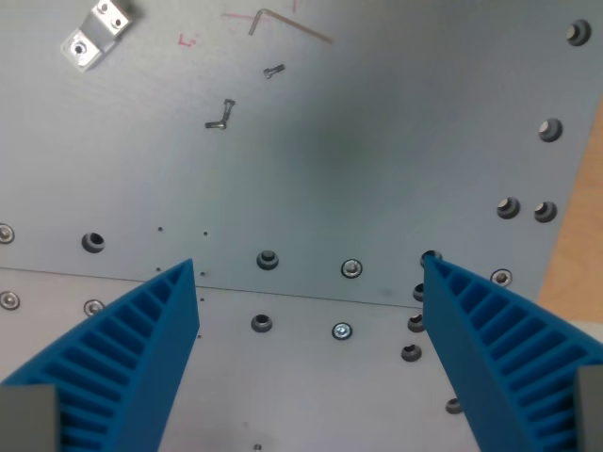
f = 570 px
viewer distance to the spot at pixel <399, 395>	51.5 cm
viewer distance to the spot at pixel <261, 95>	41.4 cm
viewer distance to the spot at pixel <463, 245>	46.2 cm
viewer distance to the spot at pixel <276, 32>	39.9 cm
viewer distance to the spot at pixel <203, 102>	41.6 cm
